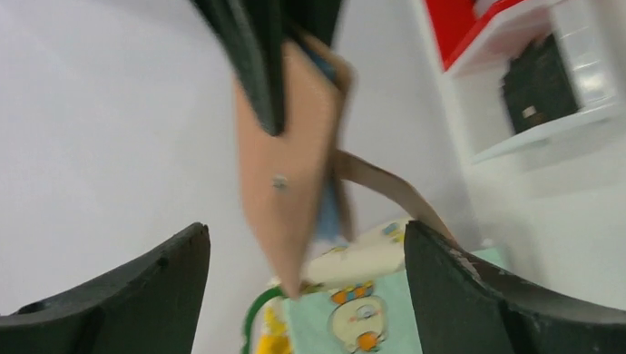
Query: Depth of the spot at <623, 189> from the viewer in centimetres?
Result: 35.7
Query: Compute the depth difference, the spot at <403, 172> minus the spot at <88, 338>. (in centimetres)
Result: 66.9
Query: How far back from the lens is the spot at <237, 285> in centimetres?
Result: 69.5
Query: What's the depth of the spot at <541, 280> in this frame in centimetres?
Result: 51.9
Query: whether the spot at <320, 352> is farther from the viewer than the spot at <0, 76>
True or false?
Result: false
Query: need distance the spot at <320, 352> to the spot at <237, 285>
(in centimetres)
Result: 26.6
